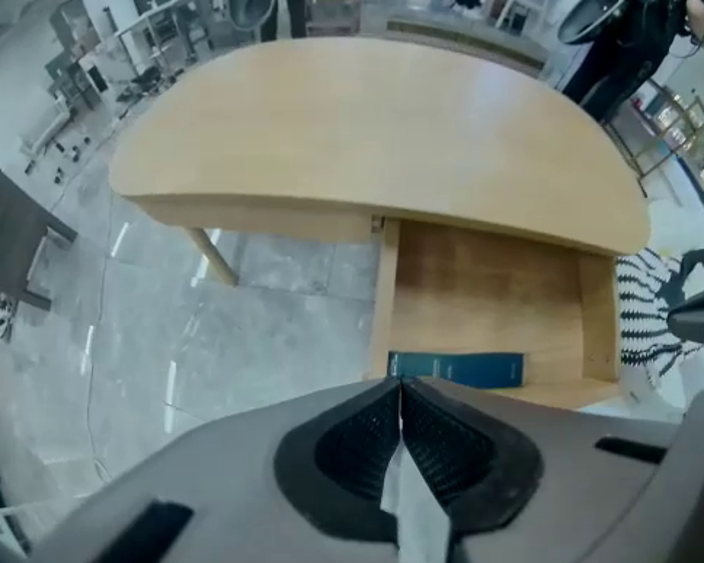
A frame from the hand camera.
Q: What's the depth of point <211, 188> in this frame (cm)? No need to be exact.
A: 19cm.
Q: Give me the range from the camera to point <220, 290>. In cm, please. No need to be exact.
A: 64cm.
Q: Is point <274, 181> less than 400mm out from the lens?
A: Yep.
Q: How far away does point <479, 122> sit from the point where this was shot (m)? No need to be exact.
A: 0.21m.
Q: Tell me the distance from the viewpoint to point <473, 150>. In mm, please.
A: 193mm.
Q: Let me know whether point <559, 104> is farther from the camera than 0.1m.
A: Yep.
